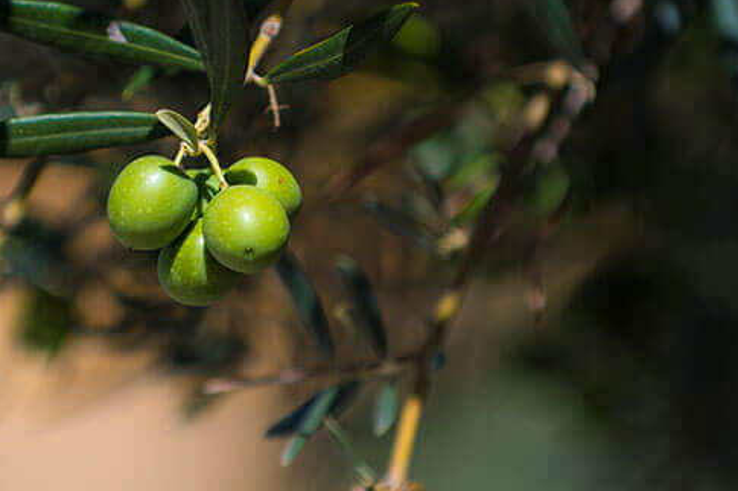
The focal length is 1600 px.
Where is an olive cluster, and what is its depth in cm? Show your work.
Location: (204, 221)
Edge pixels: (107, 218), (289, 222)
Size in the image = sqrt((289 - 107)^2 + (222 - 218)^2) = 182 px
Physical size ≈ 3.6 cm
Distance = focal length * physical size / size in the image = 1600 * 3.6 / 182 = 31.6 cm
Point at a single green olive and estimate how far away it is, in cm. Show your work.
Location: (151, 202)
Edge pixels: (125, 245), (172, 163)
Size in the image = sqrt((172 - 125)^2 + (245 - 163)^2) = 95 px
Physical size ≈ 1.8 cm
Distance = focal length * physical size / size in the image = 1600 * 1.8 / 95 = 30.3 cm
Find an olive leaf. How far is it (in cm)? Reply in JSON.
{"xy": [73, 29], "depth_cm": 33.6}
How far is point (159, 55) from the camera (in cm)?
34.2
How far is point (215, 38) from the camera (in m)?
0.311
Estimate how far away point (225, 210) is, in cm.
30.6
